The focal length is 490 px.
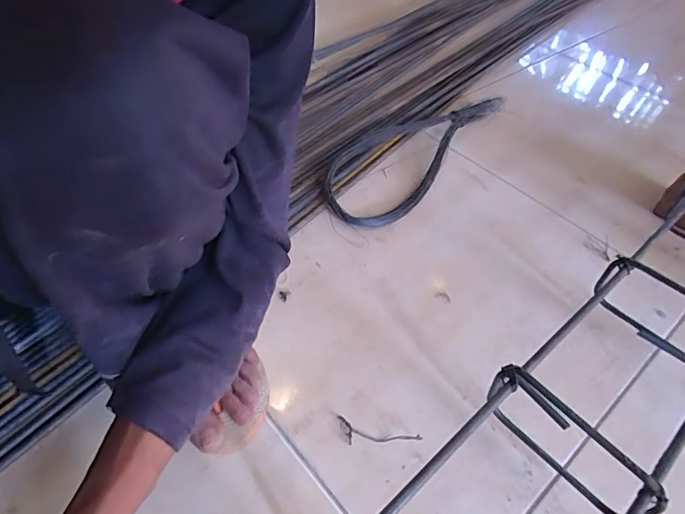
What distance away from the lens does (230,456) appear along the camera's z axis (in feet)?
1.413

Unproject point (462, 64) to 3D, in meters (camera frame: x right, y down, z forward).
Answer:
(0.235, -0.377, 0.950)

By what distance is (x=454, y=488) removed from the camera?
428 mm

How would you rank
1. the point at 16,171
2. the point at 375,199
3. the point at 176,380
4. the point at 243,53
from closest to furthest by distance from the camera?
1. the point at 16,171
2. the point at 243,53
3. the point at 176,380
4. the point at 375,199

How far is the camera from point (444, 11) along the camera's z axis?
3.527ft

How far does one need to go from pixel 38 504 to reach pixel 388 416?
30.7cm

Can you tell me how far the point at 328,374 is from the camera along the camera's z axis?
0.497 metres

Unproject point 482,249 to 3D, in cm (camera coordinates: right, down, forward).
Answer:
(18.0, -1.0, 62.8)

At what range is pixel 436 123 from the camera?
791 millimetres

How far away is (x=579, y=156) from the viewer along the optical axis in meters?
0.783

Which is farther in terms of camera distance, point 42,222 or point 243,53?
point 243,53

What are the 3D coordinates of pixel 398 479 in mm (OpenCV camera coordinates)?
(50, 197, 432)

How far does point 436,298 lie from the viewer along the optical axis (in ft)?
1.871

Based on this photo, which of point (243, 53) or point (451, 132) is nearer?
point (243, 53)

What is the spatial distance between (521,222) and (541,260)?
0.070 m

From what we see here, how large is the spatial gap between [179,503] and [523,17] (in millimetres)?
1126

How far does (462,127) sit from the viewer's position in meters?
0.753

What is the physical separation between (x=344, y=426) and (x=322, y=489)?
0.059m

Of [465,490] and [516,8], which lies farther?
[516,8]

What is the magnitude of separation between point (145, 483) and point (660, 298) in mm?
562

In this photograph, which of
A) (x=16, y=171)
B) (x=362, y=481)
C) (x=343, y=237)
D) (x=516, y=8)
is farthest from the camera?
(x=516, y=8)

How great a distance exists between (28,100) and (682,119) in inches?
42.73

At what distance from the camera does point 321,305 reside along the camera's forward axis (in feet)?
1.821
